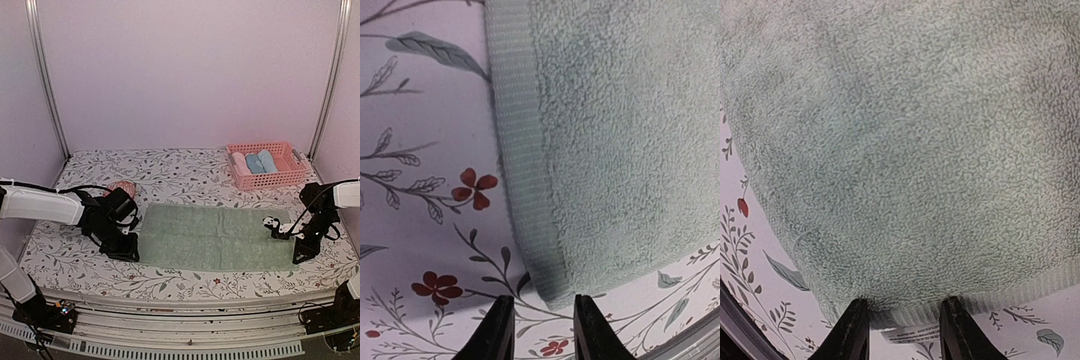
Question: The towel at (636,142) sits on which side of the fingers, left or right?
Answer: right

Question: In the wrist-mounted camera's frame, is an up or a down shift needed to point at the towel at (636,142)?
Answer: up

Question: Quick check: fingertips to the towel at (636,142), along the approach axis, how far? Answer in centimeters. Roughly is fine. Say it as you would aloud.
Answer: three centimetres

